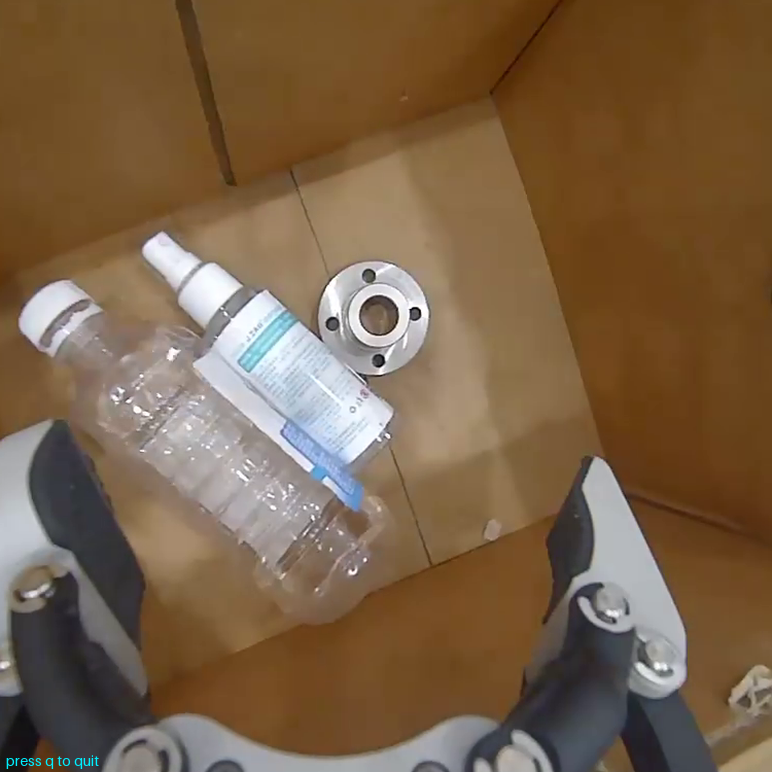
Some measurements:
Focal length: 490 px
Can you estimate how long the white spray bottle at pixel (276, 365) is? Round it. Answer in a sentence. The longest visible dimension of the white spray bottle at pixel (276, 365) is 0.14 m.
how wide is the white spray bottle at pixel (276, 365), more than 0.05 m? No
